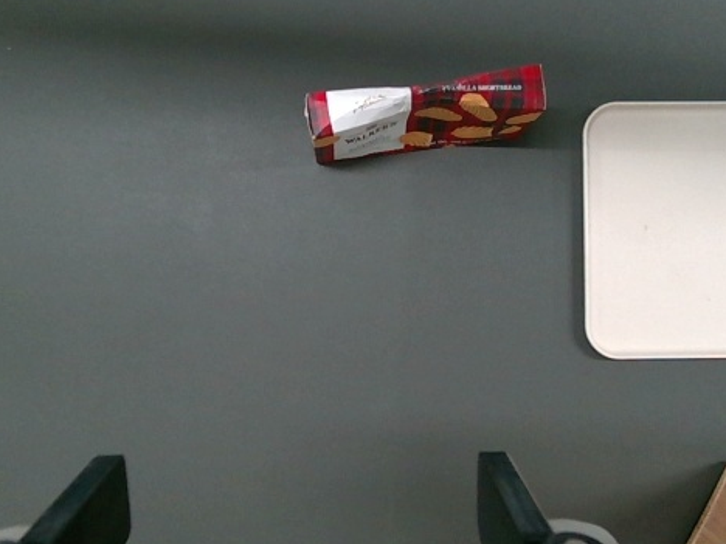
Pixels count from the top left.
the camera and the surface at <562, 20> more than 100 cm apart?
No.
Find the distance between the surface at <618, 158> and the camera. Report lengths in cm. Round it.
63
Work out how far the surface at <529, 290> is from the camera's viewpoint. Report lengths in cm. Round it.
63
